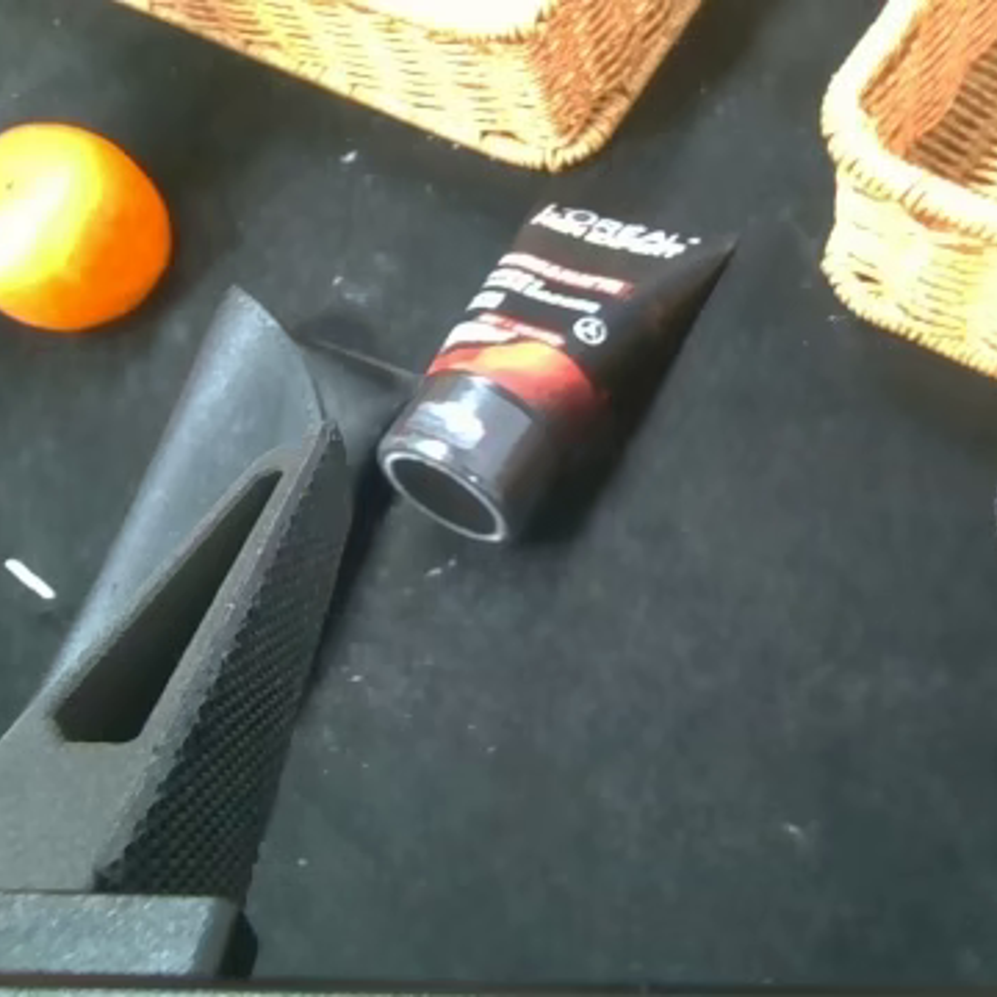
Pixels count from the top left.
- Would the tube go between two walls 3 centimetres apart?
- no
- What length does the tube have? Roughly is fine. Say it as you would aloud.
- twelve centimetres
- What distance separates the tube from the camera? Roughly is fine. Say it as you would aloud.
- twenty-eight centimetres
